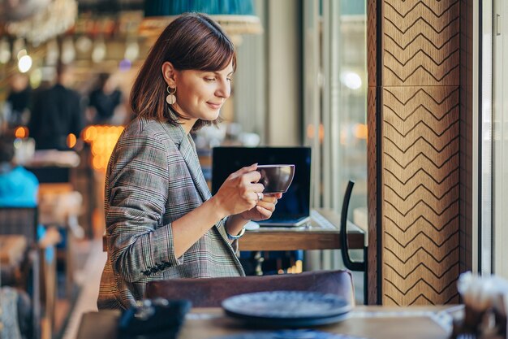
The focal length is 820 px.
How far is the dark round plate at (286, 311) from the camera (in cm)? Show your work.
Endpoints: (222, 308), (352, 308)
Actual span ≈ 22.8 cm
Span in the image = 352 - 222 = 130 px
Depth = focal length · actual span / span in the image = 820 · 22.8 / 130 = 143.8 cm
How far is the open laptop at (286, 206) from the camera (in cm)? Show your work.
Endpoints: (211, 186), (310, 186)
Actual span ≈ 36.6 cm
Span in the image = 310 - 211 = 99 px
Depth = focal length · actual span / span in the image = 820 · 36.6 / 99 = 303.2 cm
